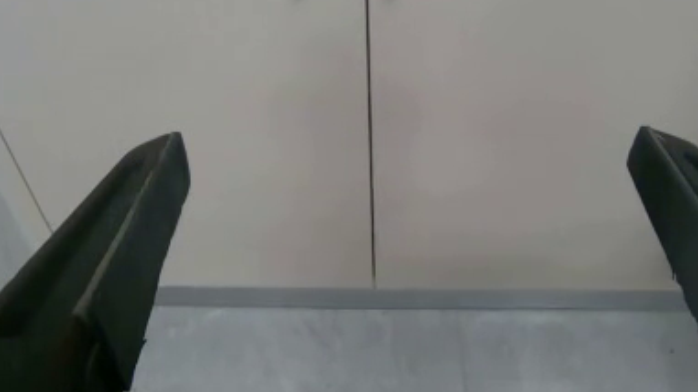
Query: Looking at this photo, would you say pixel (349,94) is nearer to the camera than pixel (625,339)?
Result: yes
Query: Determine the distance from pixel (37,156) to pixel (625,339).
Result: 79.2 cm
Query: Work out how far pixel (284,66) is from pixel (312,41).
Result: 3.9 cm
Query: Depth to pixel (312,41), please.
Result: 55.8 cm
